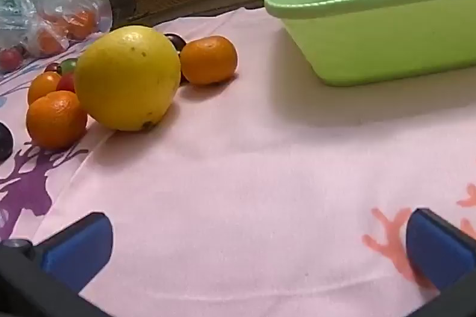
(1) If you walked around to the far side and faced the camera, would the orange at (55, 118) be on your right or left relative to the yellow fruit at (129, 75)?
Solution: Right
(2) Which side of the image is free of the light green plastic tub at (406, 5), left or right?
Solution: Left
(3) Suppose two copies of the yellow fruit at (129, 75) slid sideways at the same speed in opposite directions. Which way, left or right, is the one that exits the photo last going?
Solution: Right
